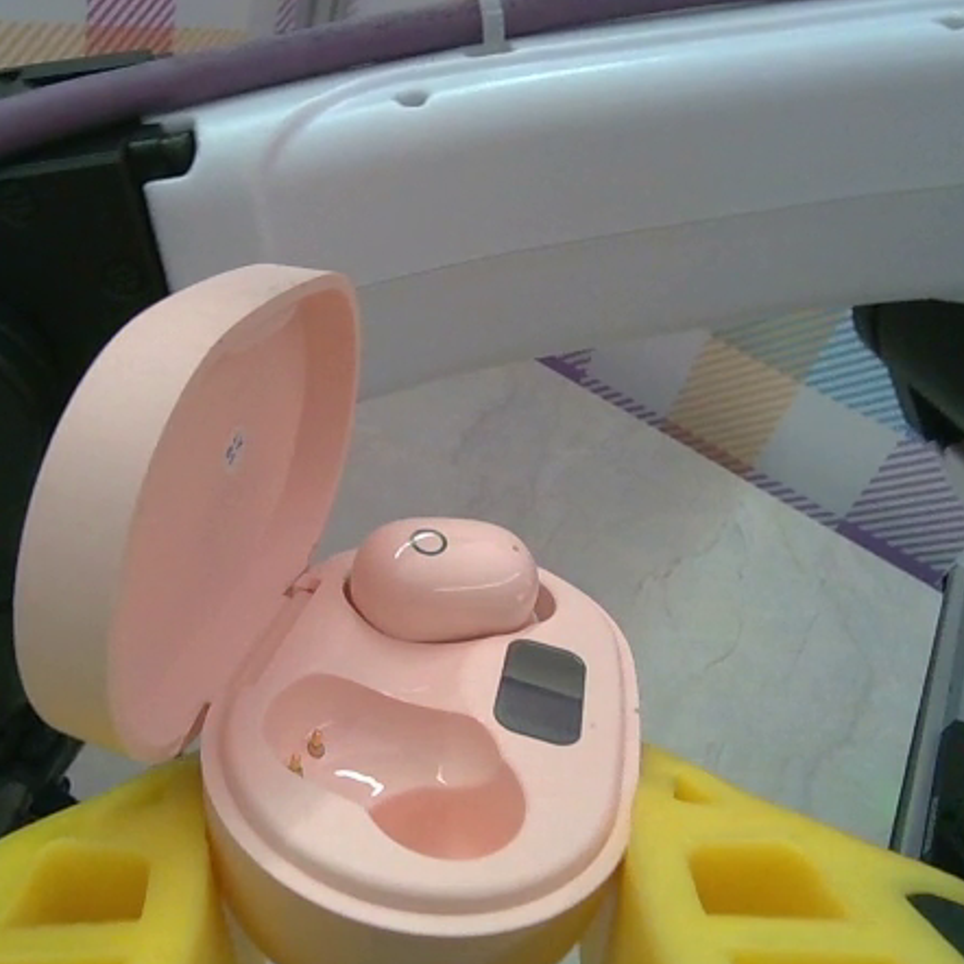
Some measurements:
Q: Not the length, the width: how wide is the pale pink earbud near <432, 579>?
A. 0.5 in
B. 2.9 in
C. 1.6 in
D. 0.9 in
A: A
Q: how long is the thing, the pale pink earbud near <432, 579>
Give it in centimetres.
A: 2.1 cm
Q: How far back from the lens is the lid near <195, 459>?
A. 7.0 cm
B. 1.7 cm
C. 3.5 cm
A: A
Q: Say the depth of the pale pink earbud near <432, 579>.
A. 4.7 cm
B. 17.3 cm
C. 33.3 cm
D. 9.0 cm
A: D
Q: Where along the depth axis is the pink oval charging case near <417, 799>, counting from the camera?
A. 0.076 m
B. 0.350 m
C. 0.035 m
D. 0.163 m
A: A
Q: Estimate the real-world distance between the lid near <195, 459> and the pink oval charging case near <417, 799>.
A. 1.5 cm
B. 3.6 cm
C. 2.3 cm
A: B
